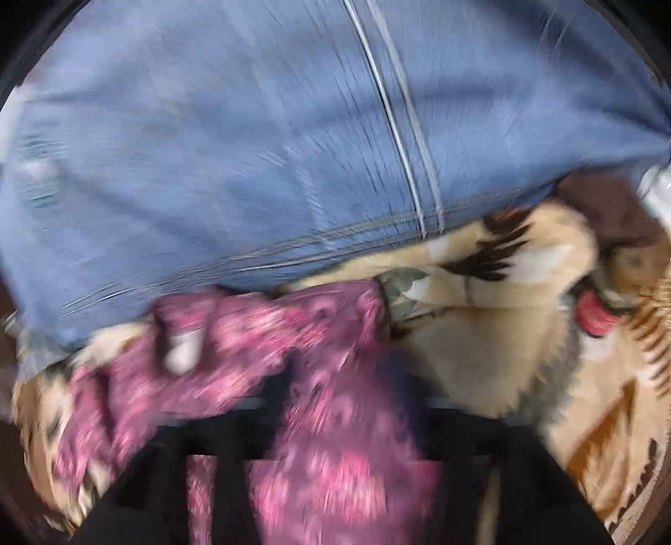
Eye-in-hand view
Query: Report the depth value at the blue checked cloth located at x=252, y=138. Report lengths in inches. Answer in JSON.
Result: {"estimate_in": 6.2}
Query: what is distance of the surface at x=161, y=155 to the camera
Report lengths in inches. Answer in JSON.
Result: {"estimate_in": 6.1}
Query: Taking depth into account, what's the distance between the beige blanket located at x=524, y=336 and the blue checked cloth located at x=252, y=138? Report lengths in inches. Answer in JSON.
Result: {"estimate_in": 10.2}
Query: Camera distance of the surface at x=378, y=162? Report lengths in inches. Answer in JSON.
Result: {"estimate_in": 6.5}
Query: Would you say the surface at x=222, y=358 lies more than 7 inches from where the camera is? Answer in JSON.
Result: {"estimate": true}
